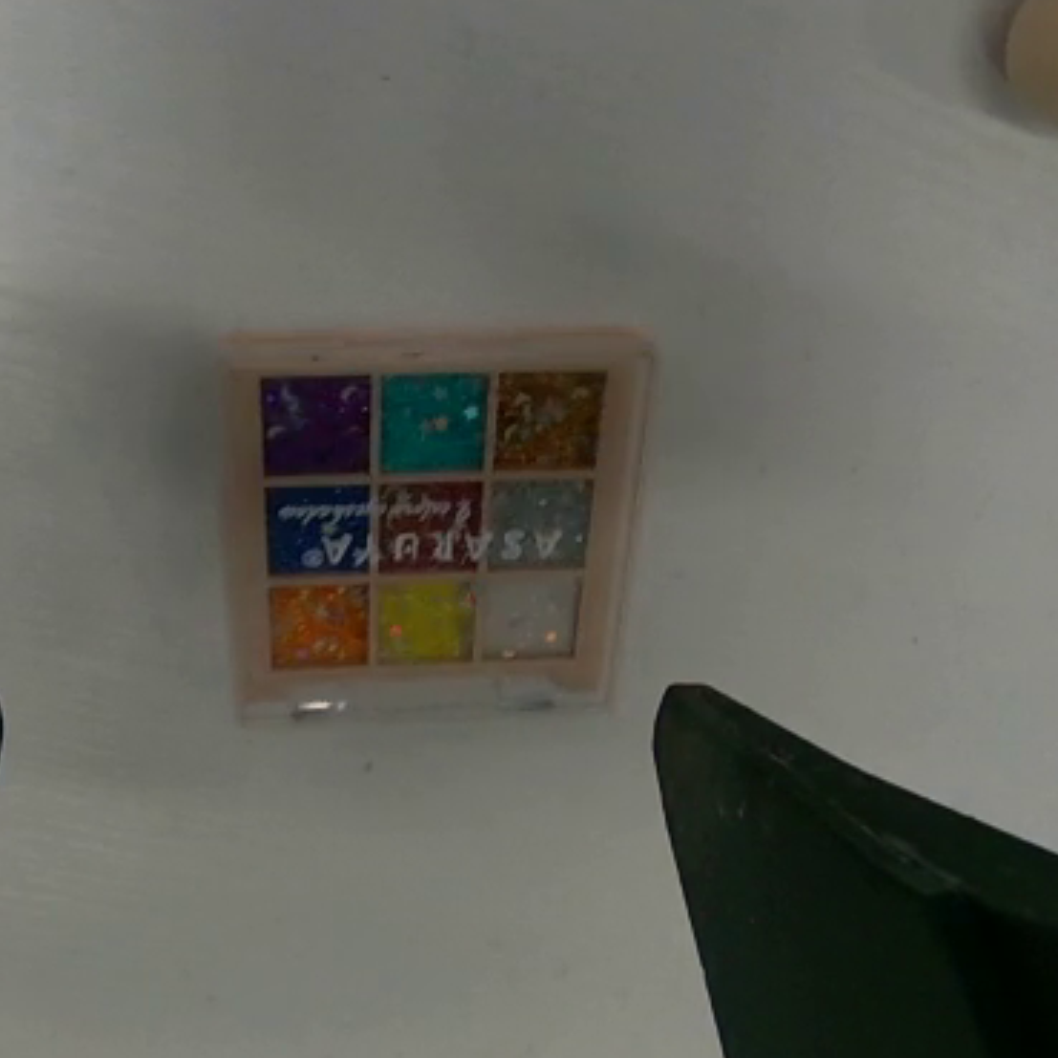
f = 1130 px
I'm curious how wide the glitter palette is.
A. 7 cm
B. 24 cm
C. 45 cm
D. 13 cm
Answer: A
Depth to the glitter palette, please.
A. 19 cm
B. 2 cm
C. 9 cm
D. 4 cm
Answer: A
